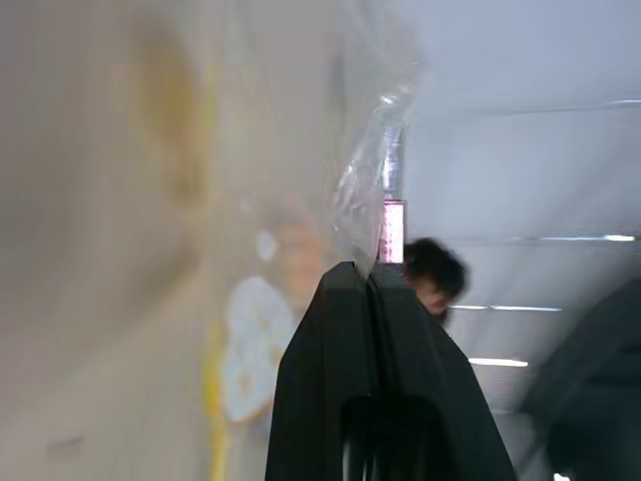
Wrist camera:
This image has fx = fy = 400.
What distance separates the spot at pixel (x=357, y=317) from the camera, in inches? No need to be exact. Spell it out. Three inches
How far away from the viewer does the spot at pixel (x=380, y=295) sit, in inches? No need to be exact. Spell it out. Three inches
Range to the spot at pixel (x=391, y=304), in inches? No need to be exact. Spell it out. Three inches
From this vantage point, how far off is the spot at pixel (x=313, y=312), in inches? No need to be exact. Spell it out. Three inches
